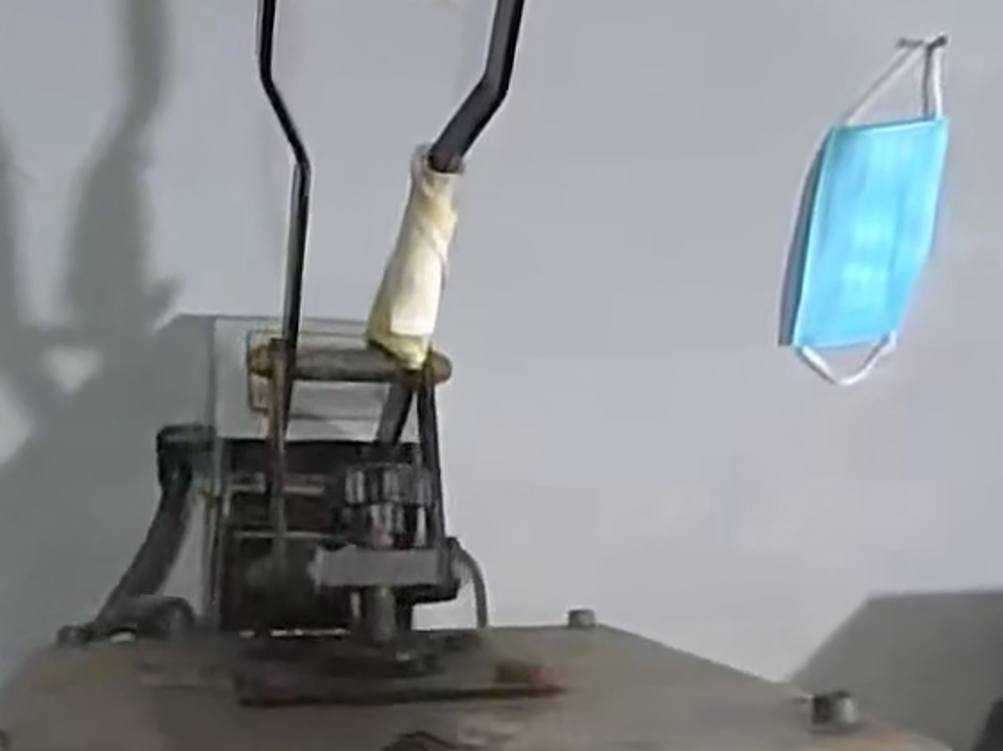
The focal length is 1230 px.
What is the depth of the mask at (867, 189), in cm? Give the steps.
Edge pixels: (905, 37), (843, 388)
True size ~ 25.8 cm
Size in the image = sqrt((905 - 843)**2 + (388 - 37)**2) = 356 px
Distance from the camera = focal length * true size / size in the image = 1230 * 25.8 / 356 = 89.1 cm
